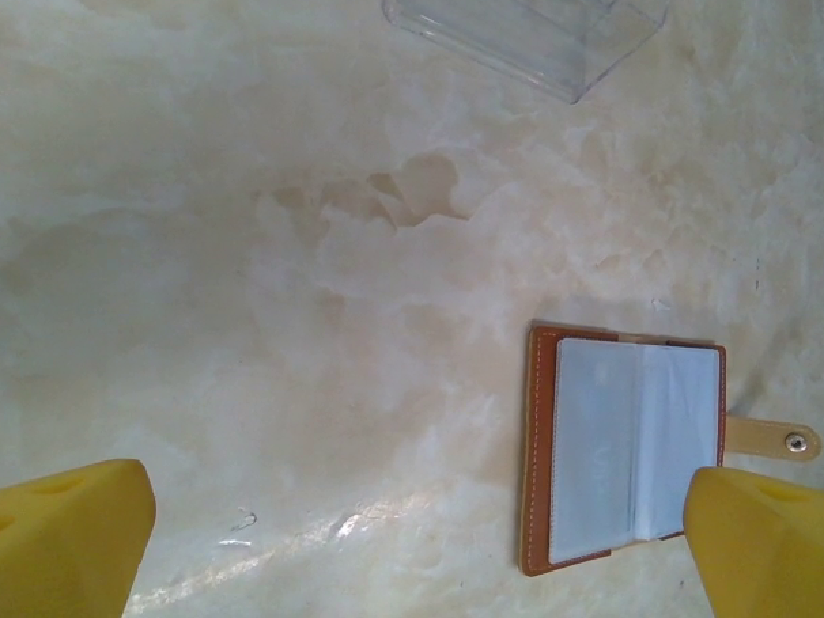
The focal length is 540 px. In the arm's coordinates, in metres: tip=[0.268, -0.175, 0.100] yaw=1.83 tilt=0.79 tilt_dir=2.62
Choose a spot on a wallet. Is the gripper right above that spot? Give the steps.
Wallet: pixel (623, 408)
Going straight down, the gripper lands at: (252, 424)
Gap right in the picture ≈ 0.174 m
Gap up in the picture ≈ -0.006 m, ignoring height (the point only appears above the landing spot because of the viewpoint)
Picture right, in the arm's axes = (cos(yaw), sin(yaw)) = (cos(1.83), sin(1.83)) = (-0.256, 0.967)
Picture up, in the arm's axes = (-sin(yaw), cos(yaw)) = (-0.967, -0.256)
Move = gap right × picture right + gap up × picture up = 0.174 × (-0.256, 0.967) + (-0.006) × (-0.967, -0.256) = (-0.039, 0.170) m
New position = tip + move = (0.268, -0.175) + (-0.039, 0.170) = (0.229, -0.005) m
Length of the move = √((-0.039)² + 0.170²) = 0.174 m
Lined up (within 0.02 m)? 0.174 ≥ 0.02, so no
